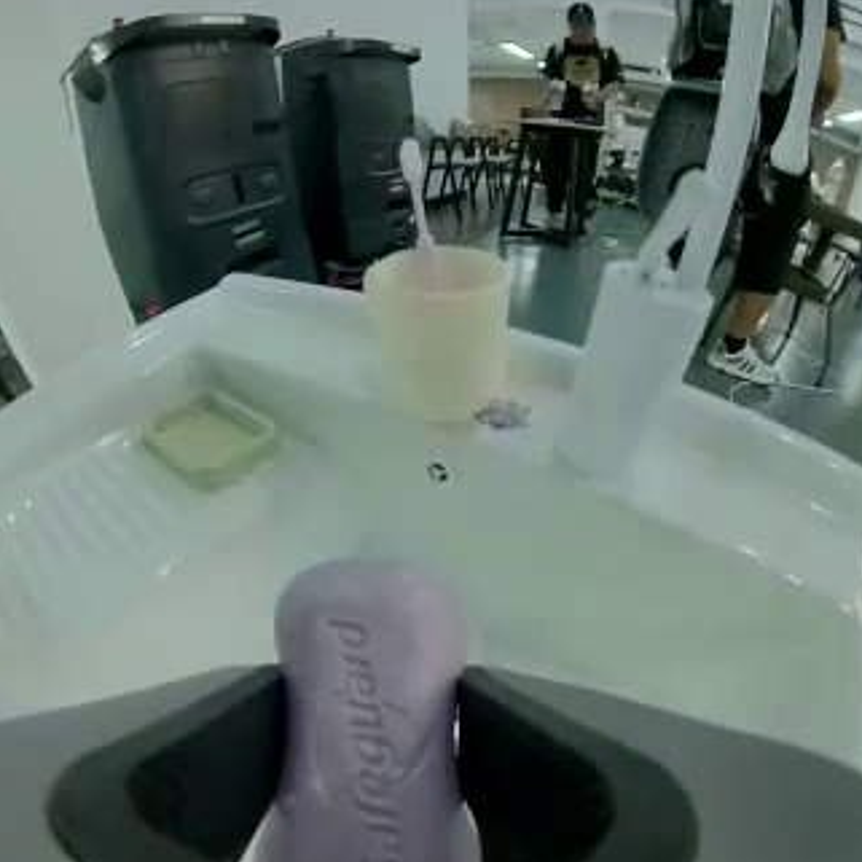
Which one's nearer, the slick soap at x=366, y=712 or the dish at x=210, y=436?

The slick soap

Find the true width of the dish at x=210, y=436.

0.087 m

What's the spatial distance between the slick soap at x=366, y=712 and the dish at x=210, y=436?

0.310 m

